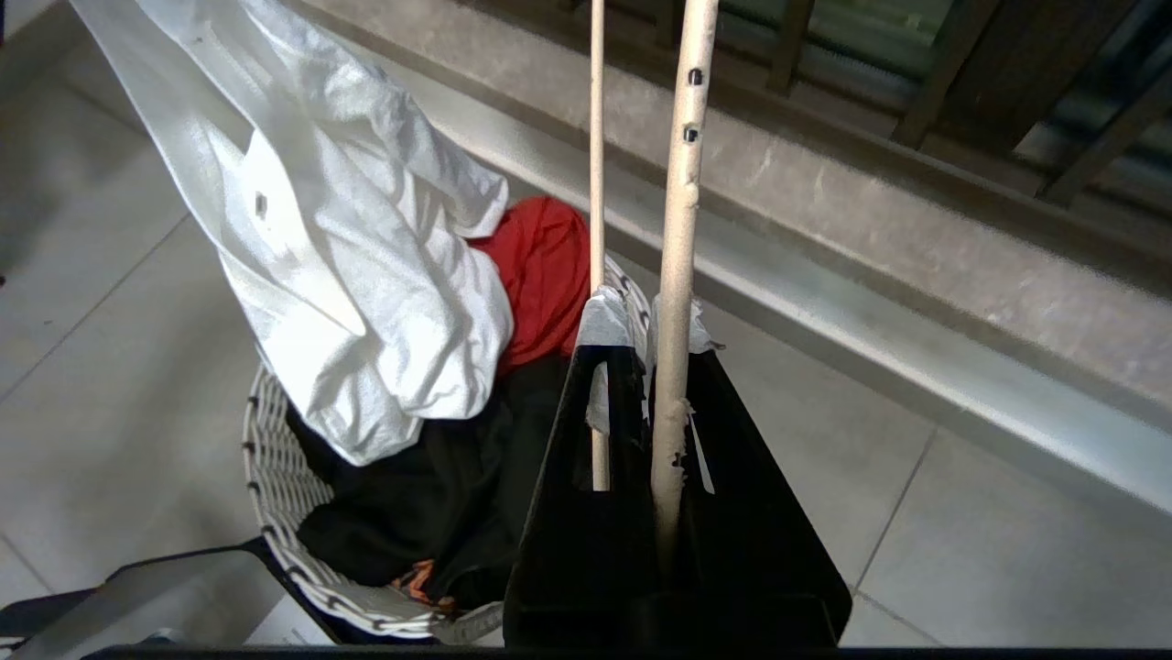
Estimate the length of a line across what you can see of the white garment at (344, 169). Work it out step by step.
Physical size ≈ 15.8 cm
Endpoints: (212, 241), (429, 123)
Size in the image = √((429 − 212)² + (241 − 123)²) = 247 px
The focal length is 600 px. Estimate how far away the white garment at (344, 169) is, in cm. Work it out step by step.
Depth = focal length × physical size ÷ size in the image = 600 × 15.8 ÷ 247 = 38.4 cm
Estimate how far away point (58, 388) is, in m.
0.949
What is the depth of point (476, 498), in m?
0.467
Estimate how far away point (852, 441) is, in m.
0.758
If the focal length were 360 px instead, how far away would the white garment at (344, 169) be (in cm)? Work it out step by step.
Depth = focal length × physical size ÷ size in the image = 360 × 15.8 ÷ 247 = 23.0 cm
